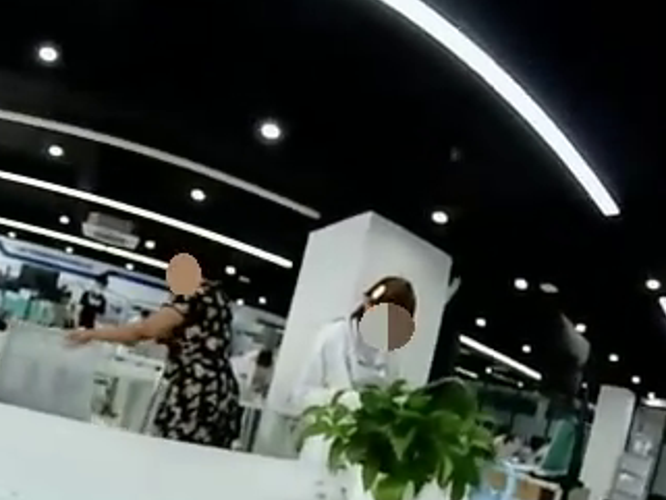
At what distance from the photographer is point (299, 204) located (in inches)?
157.63

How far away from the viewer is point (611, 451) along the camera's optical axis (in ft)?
14.669

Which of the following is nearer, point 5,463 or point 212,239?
point 5,463

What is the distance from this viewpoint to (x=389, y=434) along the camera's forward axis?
0.713 meters

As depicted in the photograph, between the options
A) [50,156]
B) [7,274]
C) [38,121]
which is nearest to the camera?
[38,121]

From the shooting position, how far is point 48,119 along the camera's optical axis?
3.082 metres

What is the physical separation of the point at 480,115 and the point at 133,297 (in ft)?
14.037

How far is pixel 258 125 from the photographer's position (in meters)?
3.046

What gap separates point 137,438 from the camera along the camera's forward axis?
0.950 meters

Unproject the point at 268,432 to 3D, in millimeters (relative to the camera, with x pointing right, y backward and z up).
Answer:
(-513, -3344, -1499)

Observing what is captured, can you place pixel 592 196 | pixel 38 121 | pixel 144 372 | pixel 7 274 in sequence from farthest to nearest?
pixel 7 274
pixel 38 121
pixel 144 372
pixel 592 196

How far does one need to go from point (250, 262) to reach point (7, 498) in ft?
16.193

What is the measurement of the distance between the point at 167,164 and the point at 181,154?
0.385 metres

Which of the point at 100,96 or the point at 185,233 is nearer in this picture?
the point at 100,96

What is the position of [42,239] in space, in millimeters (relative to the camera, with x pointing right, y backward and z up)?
(-3547, -4614, 335)

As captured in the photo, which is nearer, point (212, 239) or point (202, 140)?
point (202, 140)

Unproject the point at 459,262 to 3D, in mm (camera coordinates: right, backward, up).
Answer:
(1227, -4145, -73)

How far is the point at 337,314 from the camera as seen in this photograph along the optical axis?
3.351 meters

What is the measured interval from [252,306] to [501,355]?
3.176 metres

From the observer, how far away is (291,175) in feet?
11.837

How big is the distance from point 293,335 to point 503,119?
244.7cm

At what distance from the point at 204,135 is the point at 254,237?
1.988m

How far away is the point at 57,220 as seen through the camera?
488.9cm
